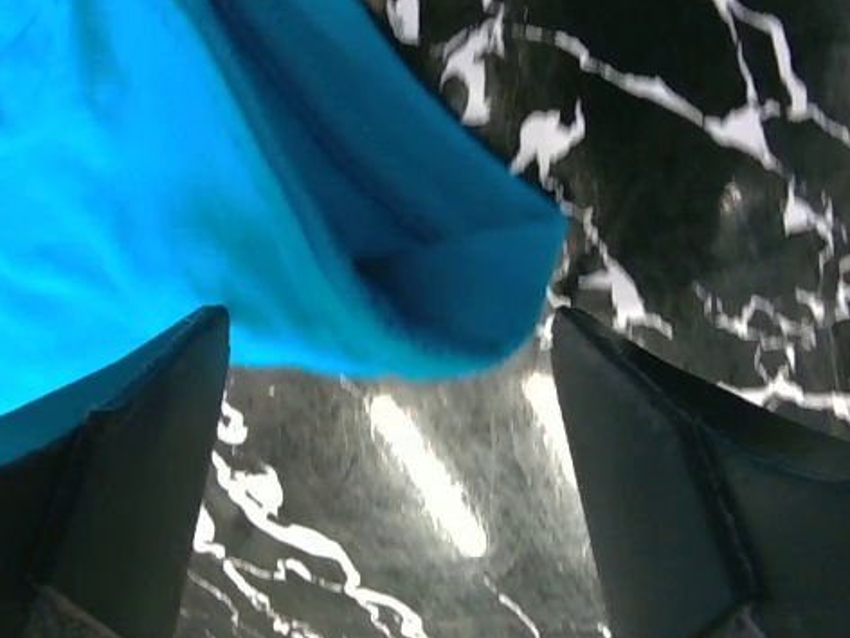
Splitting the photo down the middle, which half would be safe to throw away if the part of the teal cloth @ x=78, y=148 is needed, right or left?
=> Right
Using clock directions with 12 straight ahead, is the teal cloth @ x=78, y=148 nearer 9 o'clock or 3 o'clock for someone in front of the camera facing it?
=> 3 o'clock
